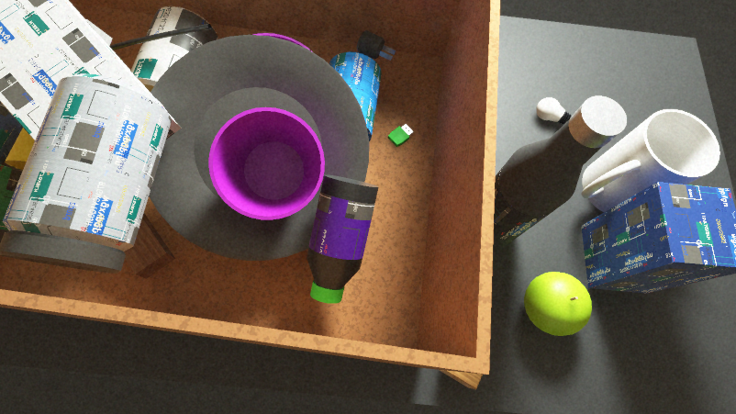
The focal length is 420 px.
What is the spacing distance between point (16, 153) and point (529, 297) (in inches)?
20.13

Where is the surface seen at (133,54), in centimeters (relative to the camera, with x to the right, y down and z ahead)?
(-30.3, -19.7, 54.0)

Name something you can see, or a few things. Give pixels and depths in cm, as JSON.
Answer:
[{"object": "bottle", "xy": [339, 235], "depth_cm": 36.1}, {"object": "plug", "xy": [373, 46], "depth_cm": 47.5}, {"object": "jar", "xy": [87, 175], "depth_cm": 25.9}]

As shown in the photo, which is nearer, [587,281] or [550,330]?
[550,330]

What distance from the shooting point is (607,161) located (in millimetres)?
458

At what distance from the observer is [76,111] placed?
0.867ft

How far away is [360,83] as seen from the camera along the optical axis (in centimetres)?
46.6

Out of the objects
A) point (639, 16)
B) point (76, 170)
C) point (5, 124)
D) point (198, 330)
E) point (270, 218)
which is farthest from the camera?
point (639, 16)

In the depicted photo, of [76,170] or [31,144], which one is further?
[31,144]

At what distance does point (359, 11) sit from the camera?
50.6 centimetres

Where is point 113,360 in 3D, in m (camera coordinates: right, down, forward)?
(-0.250, 0.151, 0.419)

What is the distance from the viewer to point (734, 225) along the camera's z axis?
1.162 ft

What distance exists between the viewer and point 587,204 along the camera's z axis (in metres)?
0.50

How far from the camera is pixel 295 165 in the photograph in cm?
41.3

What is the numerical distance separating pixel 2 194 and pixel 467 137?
0.46 meters

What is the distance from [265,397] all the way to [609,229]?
2.883 feet

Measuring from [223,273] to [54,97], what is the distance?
0.23 meters

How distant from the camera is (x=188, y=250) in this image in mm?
456
